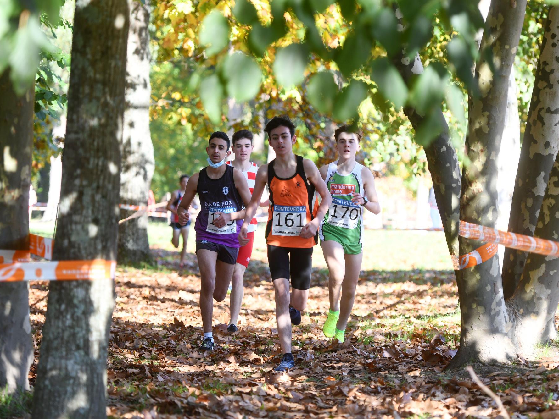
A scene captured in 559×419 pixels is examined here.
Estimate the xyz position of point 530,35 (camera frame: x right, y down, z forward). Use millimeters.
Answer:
(4670, -3231, 24237)

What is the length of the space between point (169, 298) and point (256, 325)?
4191 mm

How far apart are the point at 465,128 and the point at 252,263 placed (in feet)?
99.1

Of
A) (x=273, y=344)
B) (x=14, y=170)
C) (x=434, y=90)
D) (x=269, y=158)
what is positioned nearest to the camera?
(x=434, y=90)

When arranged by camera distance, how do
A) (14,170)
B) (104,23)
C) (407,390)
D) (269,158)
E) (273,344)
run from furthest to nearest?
1. (269,158)
2. (273,344)
3. (407,390)
4. (14,170)
5. (104,23)

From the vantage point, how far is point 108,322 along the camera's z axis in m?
6.68

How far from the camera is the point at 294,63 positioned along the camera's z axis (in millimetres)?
3844

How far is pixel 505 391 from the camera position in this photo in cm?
844

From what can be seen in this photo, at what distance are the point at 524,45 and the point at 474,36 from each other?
21.2 m

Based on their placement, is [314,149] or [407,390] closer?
[407,390]

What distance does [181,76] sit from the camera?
74.8m

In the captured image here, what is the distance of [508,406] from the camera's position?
7.89 metres

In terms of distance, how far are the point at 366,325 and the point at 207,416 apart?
27.6ft

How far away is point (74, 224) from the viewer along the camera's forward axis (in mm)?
6362

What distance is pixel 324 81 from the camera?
398 cm

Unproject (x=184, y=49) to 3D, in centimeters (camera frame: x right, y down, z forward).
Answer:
(-181, -304, 2481)

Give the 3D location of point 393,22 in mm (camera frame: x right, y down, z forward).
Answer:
(342, -562, 3908)

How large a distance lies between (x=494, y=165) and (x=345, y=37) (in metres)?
5.59

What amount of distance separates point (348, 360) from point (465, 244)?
2.23 meters

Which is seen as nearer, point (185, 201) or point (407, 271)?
point (185, 201)

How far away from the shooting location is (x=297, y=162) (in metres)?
12.0

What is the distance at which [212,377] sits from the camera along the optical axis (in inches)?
396
